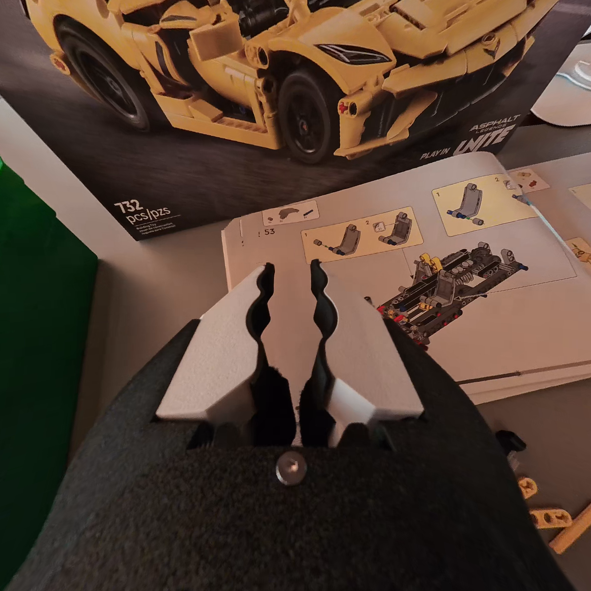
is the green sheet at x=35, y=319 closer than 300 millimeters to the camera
yes

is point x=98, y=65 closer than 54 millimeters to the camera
no

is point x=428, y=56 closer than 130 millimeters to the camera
no

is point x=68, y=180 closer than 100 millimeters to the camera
no

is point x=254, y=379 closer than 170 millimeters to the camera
yes

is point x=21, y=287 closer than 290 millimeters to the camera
yes

